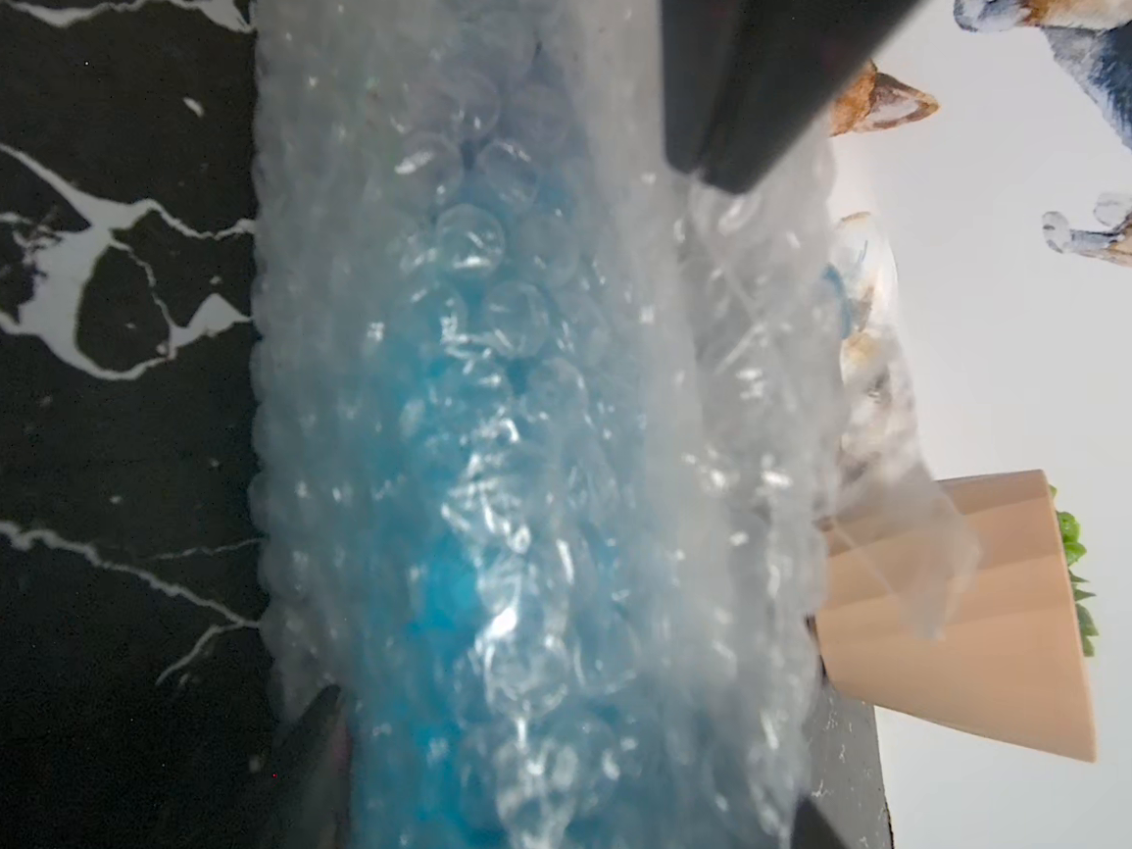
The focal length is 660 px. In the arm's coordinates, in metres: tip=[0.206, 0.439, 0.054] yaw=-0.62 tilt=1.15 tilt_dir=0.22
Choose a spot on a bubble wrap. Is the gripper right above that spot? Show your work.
Bubble wrap: at (531, 407)
Going straight down, the gripper lands at: (347, 687)
Offset right in the picture ≈ -0.018 m (measured parallel to the ground, though from here the point appears right of the landing spot)
Offset up in the picture ≈ 0.039 m
Picture right, in the arm's axes = (cos(yaw), sin(yaw)) = (cos(-0.62), sin(-0.62)) = (0.814, -0.581)
Picture up, in the arm's axes = (-sin(yaw), cos(yaw)) = (0.581, 0.814)
Move = offset right × picture right + offset up × picture up = -0.018 × (0.814, -0.581) + 0.039 × (0.581, 0.814) = (0.008, 0.042) m
New position = tip + move = (0.206, 0.439) + (0.008, 0.042) = (0.214, 0.481) m
Length of the move = √(0.008² + 0.042²) = 0.043 m
Lined up (within 0.02 m)? 0.043 ≥ 0.02, so no
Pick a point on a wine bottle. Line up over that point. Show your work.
Wine bottle: at (468, 612)
Going straight down, the gripper lands at: (347, 687)
Offset right in the picture ≈ -0.023 m (measured parallel to the ground, though from here the point appears right of the landing spot)
Offset up in the picture ≈ 0.015 m
Picture right, in the arm's axes = (cos(yaw), sin(yaw)) = (cos(-0.62), sin(-0.62)) = (0.814, -0.581)
Picture up, in the arm's axes = (-sin(yaw), cos(yaw)) = (0.581, 0.814)
Move = offset right × picture right + offset up × picture up = -0.023 × (0.814, -0.581) + 0.015 × (0.581, 0.814) = (-0.010, 0.026) m
New position = tip + move = (0.206, 0.439) + (-0.010, 0.026) = (0.196, 0.465) m
Length of the move = √((-0.010)² + 0.026²) = 0.028 m
Lined up already (within 0.02 m)? 0.028 ≥ 0.02, so no
